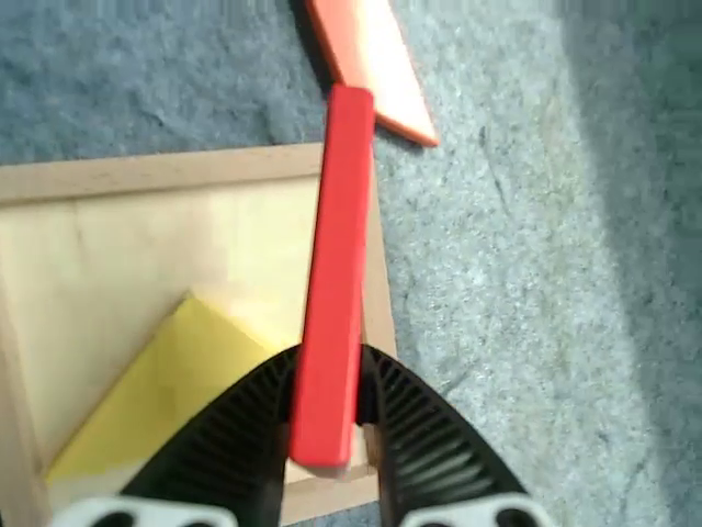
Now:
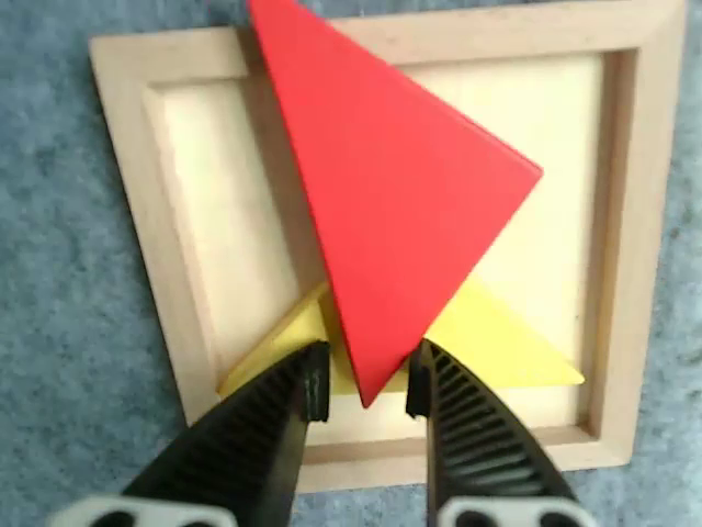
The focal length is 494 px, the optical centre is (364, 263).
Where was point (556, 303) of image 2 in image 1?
hidden
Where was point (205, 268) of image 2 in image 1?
[24, 360]
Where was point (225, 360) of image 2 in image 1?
[43, 448]
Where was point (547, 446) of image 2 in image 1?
[347, 487]
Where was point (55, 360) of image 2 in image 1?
out of view
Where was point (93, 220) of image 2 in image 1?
out of view
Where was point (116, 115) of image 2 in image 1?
out of view
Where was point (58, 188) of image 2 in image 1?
out of view
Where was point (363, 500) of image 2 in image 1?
out of view
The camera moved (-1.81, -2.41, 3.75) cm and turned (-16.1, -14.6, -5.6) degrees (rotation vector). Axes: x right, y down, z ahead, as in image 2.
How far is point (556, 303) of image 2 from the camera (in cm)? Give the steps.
Same point in image 1: hidden, so can't triangulate
Estimated depth ≈ 12.9 cm
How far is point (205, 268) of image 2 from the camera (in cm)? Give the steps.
Same point in image 1: (24, 360)
Lens distortion: small
Corrected for the turn = (24, 360) rotated by (16.1, 14.6, 5.6) degrees = (186, 192)
Parallax in y = 192 - 268 = -76 px
Pixels from centre = 192 - 263 = -71 px
Depth = (focal length · move down - pixels from centre · move ahead) / parallax = (494 · (-2.41) - (-71) · 3.75) / (-76) = (-1190.54 - (-266.25)) / (-76) = -924.29 / (-76) = 12.2 cm
